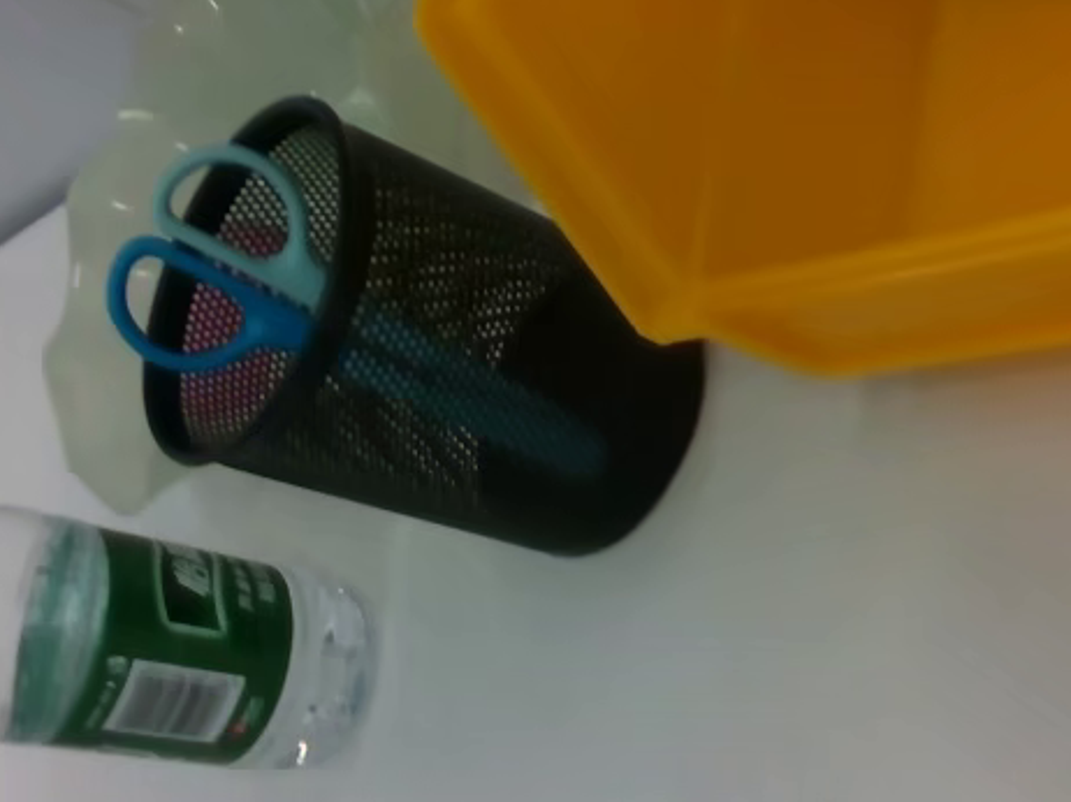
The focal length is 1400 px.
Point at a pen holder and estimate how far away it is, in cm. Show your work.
Location: (474, 390)
Edge pixels: (379, 505), (498, 196)
Apparent size = √((498 − 379)² + (505 − 196)²) = 331 px
Actual size ≈ 7.4 cm
Distance from the camera = focal length × actual size / apparent size = 1400 × 7.4 / 331 = 31.3 cm
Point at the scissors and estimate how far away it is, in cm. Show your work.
Location: (399, 365)
Edge pixels: (111, 280), (304, 239)
Apparent size = √((304 − 111)² + (280 − 239)²) = 197 px
Actual size ≈ 4.2 cm
Distance from the camera = focal length × actual size / apparent size = 1400 × 4.2 / 197 = 29.8 cm
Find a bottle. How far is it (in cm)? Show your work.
Location: (45, 631)
Edge pixels: (117, 750), (140, 538)
Apparent size = √((140 − 117)² + (750 − 538)²) = 213 px
Actual size ≈ 5.5 cm
Distance from the camera = focal length × actual size / apparent size = 1400 × 5.5 / 213 = 36.2 cm
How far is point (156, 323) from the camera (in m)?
0.325
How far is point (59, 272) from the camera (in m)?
0.717
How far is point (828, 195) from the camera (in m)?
0.281
